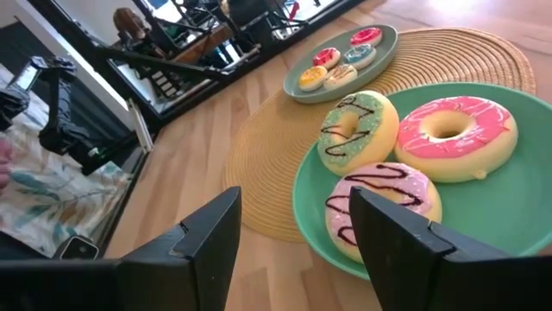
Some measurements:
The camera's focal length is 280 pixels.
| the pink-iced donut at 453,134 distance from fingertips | 17.4 cm |
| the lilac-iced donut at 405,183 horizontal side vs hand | Right |
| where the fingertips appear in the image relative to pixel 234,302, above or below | Above |
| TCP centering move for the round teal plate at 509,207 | Right: 13.9 cm, down: 3.8 cm |
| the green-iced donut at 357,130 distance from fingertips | 15.5 cm |
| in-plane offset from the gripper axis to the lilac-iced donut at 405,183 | Right: 8.1 cm, down: 3.1 cm |
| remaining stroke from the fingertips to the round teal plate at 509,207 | 5.8 cm |
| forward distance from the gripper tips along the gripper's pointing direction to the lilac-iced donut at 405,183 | 7.9 cm |
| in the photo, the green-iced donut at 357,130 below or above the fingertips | Above |
